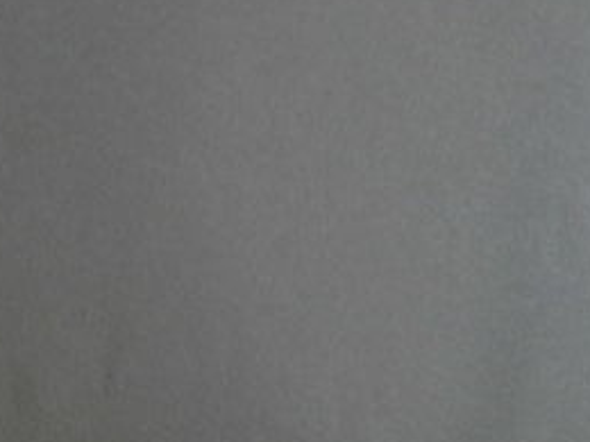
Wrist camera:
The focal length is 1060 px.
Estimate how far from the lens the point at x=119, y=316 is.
0.161m
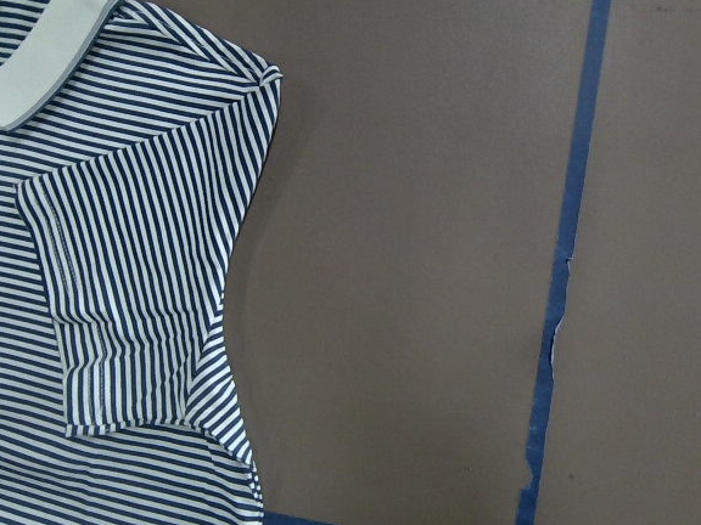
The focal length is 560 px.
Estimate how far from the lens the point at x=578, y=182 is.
0.318m
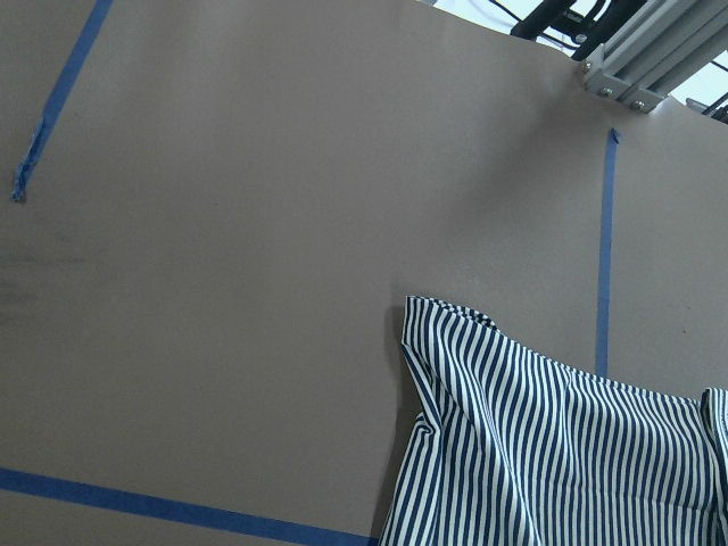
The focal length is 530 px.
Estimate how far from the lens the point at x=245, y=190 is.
0.347m
